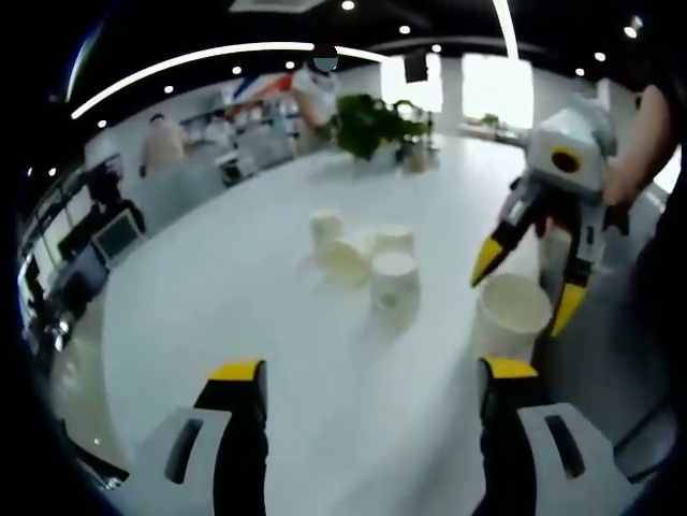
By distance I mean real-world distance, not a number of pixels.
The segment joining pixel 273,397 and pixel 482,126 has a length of 427.2cm.
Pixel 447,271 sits 35.6cm from the camera.
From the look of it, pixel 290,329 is 29.2cm from the camera.
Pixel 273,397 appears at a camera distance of 21.5cm.
